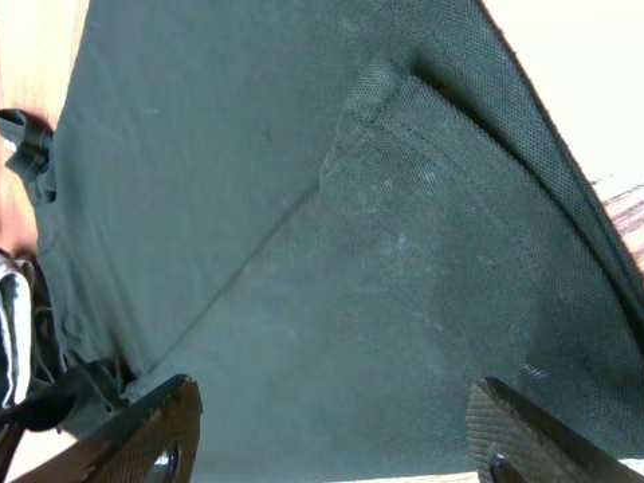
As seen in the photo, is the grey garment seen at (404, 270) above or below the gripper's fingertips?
The grey garment seen at (404, 270) appears above the gripper's fingertips in the photo.
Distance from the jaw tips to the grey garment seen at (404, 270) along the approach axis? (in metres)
0.075 metres or so.
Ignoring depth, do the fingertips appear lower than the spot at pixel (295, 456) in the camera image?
No.
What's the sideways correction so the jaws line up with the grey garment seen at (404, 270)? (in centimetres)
Around 2.7 centimetres to the right.
